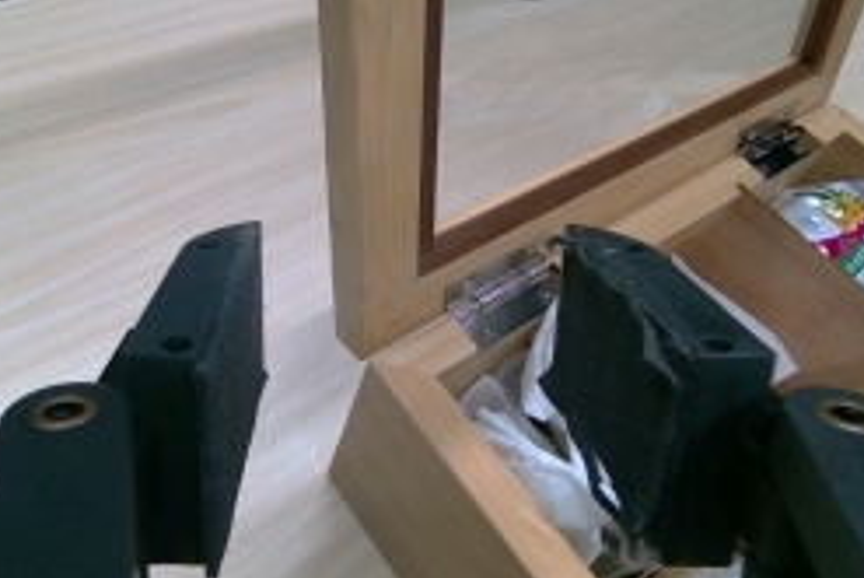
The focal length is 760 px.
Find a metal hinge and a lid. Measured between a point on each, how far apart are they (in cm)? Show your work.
Metal hinge: pixel (501, 296), depth ≈ 20.8 cm
Lid: pixel (599, 12), depth ≈ 20.1 cm
Gap across the image ≈ 7.9 cm
Depth gap = 20.8 - 20.1 = 0.7 cm
Total distance = sqrt(gap across the image^2 + depth gap^2) = sqrt(7.9^2 + 0.7^2) = 7.9 cm
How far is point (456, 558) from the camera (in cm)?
19.0
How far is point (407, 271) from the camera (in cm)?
18.5
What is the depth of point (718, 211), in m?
0.25
